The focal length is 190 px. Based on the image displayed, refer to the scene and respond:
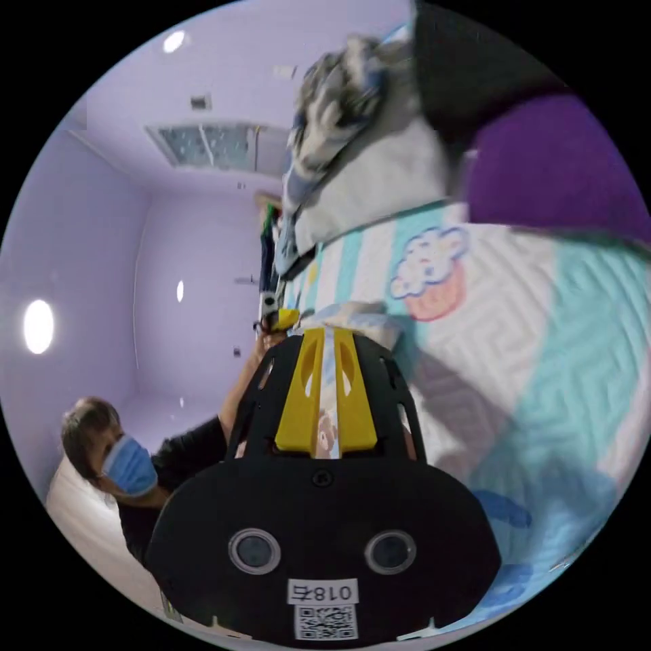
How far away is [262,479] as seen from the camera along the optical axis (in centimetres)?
4.3

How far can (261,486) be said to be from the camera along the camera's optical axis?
4.1 cm

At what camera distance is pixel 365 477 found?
0.144ft

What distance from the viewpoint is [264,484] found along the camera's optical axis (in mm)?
42

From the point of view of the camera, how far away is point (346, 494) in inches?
1.58

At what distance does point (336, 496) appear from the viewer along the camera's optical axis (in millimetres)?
40

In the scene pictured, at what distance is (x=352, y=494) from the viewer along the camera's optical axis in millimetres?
40

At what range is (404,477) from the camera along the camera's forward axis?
0.043m

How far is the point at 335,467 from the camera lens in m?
0.047

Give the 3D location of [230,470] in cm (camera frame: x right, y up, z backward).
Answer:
(-2.9, -4.2, -4.4)
